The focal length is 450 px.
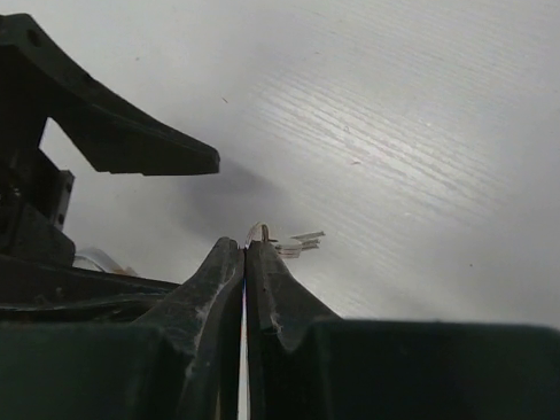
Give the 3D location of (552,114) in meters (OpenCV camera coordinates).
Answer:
(0.153, -0.054, 0.258)

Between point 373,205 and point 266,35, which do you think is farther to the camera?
point 266,35

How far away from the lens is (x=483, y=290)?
267 mm

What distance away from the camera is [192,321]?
0.077m

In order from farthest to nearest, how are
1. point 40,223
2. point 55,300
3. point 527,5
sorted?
point 527,5 → point 40,223 → point 55,300

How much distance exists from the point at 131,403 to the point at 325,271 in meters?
0.272

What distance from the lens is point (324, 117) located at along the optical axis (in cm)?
30.2

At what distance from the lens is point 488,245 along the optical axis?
26.7 cm

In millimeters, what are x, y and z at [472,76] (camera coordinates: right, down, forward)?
(115, -80, 272)

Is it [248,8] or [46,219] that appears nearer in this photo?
[46,219]

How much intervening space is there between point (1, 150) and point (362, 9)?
0.233 meters

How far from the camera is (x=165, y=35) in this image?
348 mm

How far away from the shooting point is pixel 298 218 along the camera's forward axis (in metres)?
0.305

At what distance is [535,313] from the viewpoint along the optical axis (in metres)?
0.258

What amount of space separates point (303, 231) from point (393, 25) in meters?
0.145

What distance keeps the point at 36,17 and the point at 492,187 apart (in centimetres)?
41.0

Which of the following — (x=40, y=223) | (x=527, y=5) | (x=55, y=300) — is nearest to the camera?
(x=55, y=300)

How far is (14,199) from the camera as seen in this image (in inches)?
7.76

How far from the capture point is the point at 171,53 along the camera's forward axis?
345mm

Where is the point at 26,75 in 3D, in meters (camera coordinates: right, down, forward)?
(-0.113, -0.060, 0.191)

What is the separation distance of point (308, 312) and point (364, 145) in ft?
0.731

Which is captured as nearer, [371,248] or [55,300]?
[55,300]

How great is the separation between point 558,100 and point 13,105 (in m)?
0.283
